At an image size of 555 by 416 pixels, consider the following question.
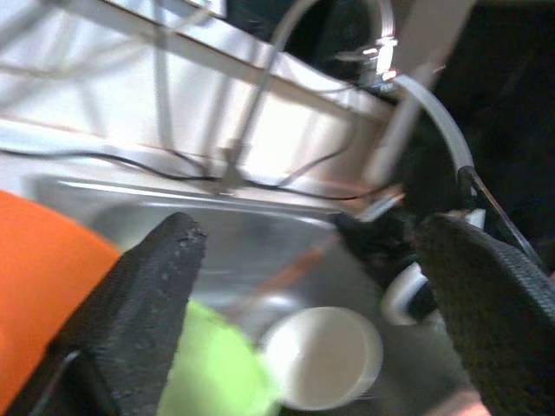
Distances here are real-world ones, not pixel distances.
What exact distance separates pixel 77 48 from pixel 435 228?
1.527ft

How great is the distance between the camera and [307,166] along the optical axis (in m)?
0.72

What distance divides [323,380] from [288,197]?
32.1 cm

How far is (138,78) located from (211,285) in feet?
1.07

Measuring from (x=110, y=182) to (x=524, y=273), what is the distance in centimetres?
46.0

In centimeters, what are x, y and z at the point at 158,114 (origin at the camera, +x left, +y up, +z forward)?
(17.7, 13.8, 50.5)

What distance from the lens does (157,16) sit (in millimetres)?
417

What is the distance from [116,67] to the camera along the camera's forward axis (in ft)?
1.45

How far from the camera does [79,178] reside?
0.42 metres

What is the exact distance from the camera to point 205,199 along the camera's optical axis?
0.51 m

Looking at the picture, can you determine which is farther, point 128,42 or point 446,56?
point 446,56

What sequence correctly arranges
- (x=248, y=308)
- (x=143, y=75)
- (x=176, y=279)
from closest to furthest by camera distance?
(x=176, y=279) → (x=143, y=75) → (x=248, y=308)

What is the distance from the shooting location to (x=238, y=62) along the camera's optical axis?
0.53 metres

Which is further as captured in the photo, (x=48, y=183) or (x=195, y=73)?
(x=195, y=73)

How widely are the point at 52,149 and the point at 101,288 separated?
455 mm

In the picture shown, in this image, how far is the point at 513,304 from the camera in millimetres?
64

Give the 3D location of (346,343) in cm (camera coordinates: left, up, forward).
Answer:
(-9.8, -20.0, 52.0)

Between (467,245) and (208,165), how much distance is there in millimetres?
527

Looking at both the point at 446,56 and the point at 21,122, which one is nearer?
the point at 21,122

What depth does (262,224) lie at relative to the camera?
57.5cm

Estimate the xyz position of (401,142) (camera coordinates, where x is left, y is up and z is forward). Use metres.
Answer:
(-0.232, 0.128, 0.664)

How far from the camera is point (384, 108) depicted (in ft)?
2.34

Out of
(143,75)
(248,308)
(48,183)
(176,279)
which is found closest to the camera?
(176,279)
